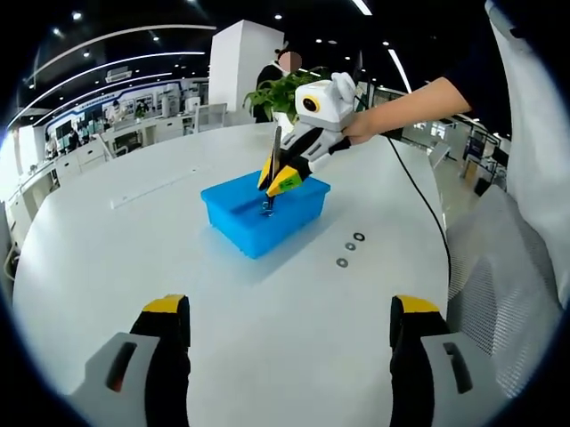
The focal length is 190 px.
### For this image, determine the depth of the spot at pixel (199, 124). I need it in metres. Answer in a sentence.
Seen from the camera, the spot at pixel (199, 124) lies at a depth of 2.140 meters.

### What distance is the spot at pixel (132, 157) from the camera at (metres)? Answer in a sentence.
The spot at pixel (132, 157) lies at roughly 0.575 meters from the camera.

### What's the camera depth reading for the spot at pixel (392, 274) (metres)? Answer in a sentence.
From the viewpoint of this photo, the spot at pixel (392, 274) is 0.215 meters away.

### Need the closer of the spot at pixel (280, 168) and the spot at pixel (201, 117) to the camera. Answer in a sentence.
Comparing the spot at pixel (280, 168) and the spot at pixel (201, 117), the smaller distance from the camera belongs to the spot at pixel (280, 168).

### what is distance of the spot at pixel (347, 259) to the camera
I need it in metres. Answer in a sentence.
Along the camera's viewing axis, the spot at pixel (347, 259) is 0.237 meters out.

